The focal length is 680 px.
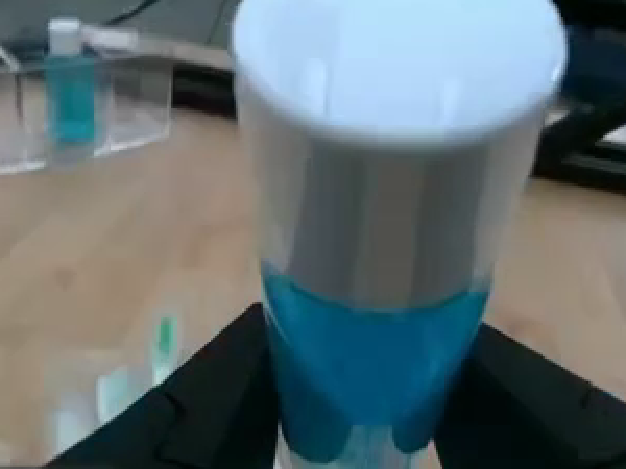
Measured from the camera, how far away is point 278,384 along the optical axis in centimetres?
8.7

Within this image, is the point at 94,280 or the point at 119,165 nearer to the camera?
the point at 94,280

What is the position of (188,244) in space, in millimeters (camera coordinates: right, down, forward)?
(-79, 6, 426)

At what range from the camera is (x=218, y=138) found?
22.02 inches

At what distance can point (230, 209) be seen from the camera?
47.0 cm

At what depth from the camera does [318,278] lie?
6.2cm

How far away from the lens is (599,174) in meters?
0.57

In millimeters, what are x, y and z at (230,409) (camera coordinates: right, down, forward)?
(-9, 18, 70)

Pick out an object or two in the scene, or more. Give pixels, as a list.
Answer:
- small clear plastic cup (19,107)

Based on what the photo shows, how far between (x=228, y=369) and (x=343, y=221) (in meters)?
0.03

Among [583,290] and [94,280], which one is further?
[583,290]

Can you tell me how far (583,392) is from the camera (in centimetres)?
7.4

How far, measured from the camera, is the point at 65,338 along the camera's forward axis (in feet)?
1.12

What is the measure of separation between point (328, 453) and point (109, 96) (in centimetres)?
45.2

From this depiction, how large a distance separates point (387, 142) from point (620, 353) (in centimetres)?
39.6

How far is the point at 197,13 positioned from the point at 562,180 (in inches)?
130.61

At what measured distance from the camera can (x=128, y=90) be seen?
1.646ft
